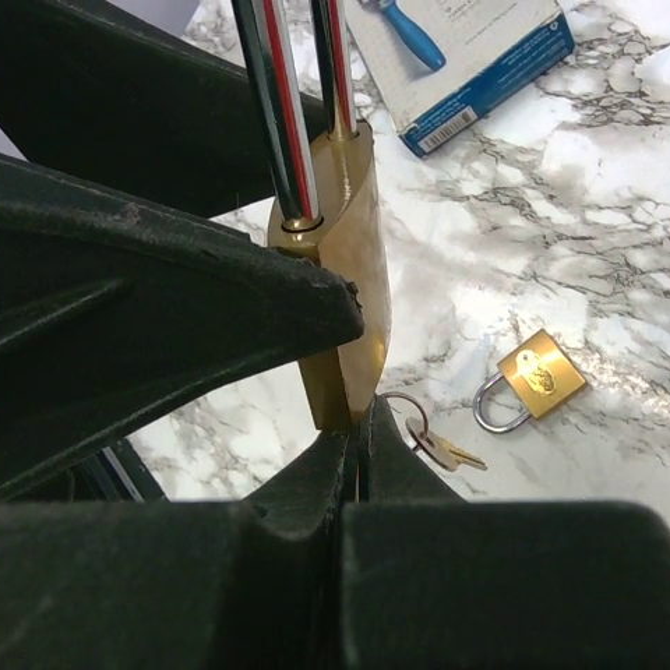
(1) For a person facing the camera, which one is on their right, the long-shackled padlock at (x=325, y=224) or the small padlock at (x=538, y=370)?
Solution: the long-shackled padlock
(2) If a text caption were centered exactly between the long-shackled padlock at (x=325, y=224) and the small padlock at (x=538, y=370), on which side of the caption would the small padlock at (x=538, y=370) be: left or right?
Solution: right
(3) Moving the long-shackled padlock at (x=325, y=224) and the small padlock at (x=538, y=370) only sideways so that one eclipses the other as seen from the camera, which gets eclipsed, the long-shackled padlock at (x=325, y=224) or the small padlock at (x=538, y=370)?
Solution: the small padlock
